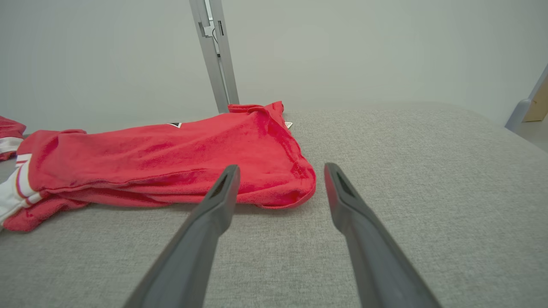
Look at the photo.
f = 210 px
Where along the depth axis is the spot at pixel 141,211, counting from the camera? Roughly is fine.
Somewhere near 20 cm.
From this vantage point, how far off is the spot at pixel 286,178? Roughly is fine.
The camera is 20 cm from the spot at pixel 286,178.
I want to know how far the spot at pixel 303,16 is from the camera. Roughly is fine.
About 54 cm from the camera.
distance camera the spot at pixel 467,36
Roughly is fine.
Its depth is about 55 cm.
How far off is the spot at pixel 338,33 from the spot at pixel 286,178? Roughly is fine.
approx 53 cm
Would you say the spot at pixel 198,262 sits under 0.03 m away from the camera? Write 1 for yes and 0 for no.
0
